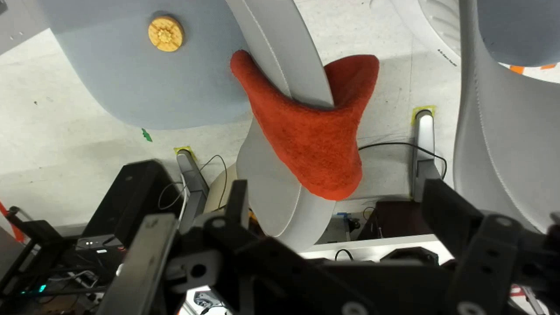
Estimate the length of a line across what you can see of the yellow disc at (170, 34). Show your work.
Actual size ≈ 7.6 cm
Edges: (148, 34), (183, 34)
Size in the image = 183 − 148 = 35 px
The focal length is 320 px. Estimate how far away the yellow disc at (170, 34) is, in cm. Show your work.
Distance from the camera = focal length × actual size ÷ size in the image = 320 × 7.6 ÷ 35 = 69.5 cm
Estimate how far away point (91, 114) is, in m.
1.425
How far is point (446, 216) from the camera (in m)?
0.140
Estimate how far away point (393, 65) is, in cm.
121.1
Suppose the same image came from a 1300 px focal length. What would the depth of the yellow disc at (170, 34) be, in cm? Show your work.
Distance from the camera = focal length × actual size ÷ size in the image = 1300 × 7.6 ÷ 35 = 282.3 cm
